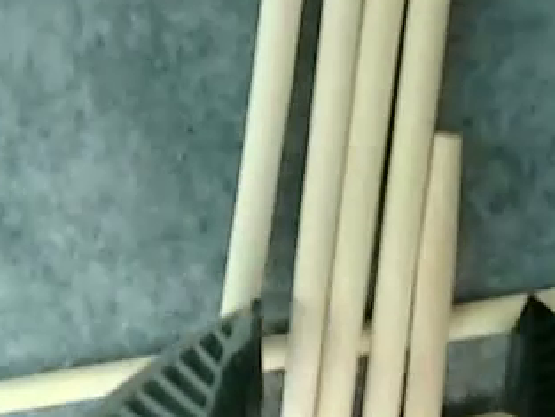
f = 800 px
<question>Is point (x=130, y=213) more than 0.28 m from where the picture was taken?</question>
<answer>No</answer>
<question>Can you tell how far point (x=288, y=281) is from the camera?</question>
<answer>0.126 m</answer>
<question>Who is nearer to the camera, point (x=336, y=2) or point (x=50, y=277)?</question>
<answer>Point (x=336, y=2)</answer>
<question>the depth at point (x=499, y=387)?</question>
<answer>0.126 m</answer>
